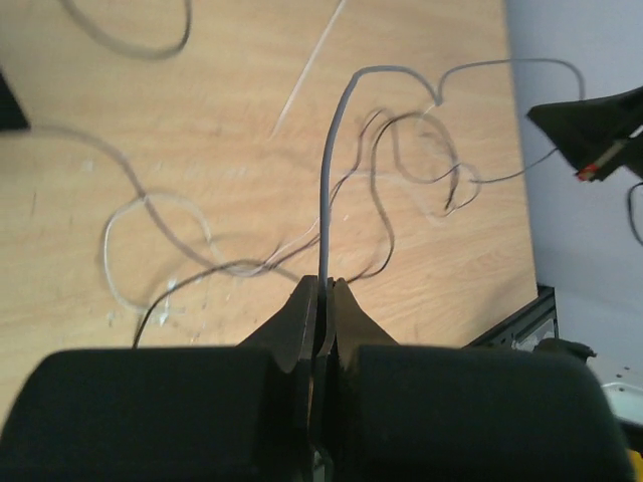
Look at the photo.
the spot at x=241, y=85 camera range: 380 mm
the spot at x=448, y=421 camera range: 30 mm
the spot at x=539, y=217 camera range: 836 mm
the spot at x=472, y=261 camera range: 642 mm
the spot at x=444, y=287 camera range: 588 mm
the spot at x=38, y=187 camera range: 274 mm
